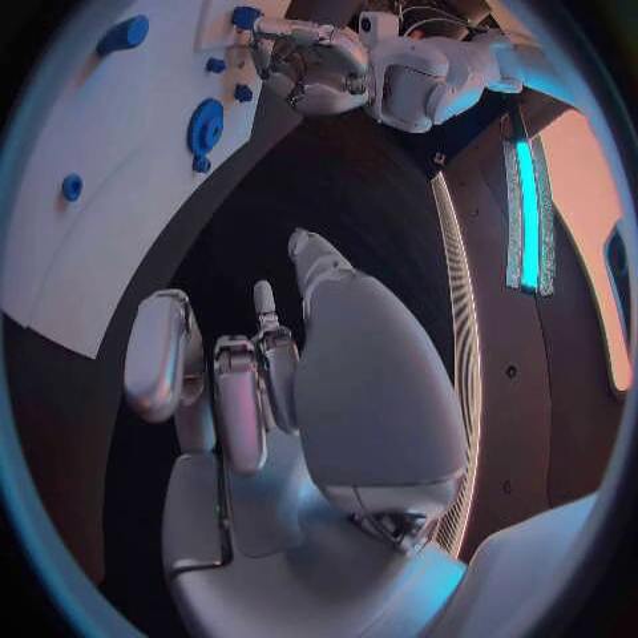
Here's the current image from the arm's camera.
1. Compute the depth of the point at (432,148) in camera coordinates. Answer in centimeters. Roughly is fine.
The picture puts the point at (432,148) at a depth of 175 centimeters.
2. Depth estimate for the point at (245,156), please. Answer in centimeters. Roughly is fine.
The range from the camera to the point at (245,156) is 31 centimeters.
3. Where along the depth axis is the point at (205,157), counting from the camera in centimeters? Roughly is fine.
The camera sees the point at (205,157) at a depth of 18 centimeters.
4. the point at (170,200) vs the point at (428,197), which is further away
Measured from the camera, the farther of the point at (170,200) and the point at (428,197) is the point at (428,197).
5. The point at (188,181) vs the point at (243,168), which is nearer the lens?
Measured from the camera, the closer of the point at (188,181) and the point at (243,168) is the point at (188,181).
